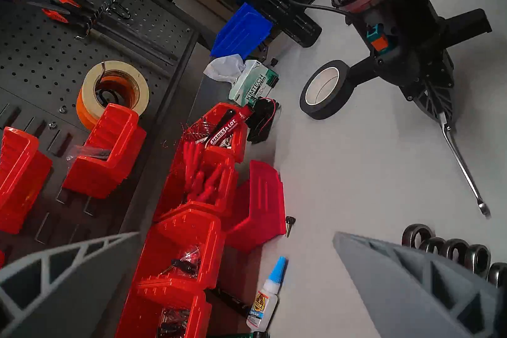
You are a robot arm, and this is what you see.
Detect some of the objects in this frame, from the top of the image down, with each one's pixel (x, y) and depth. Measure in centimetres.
1. blue plastic bin: [247, 28]; 73.8 cm
2. beige masking tape roll: [118, 82]; 56.1 cm
3. black tape roll: [330, 88]; 51.0 cm
4. red plastic bin: [117, 130]; 47.5 cm
5. red plastic bin: [236, 149]; 51.4 cm
6. red plastic bin: [171, 201]; 56.3 cm
7. red plastic bin: [258, 216]; 45.7 cm
8. red plastic bin: [167, 240]; 53.0 cm
9. white glue bottle: [259, 318]; 40.3 cm

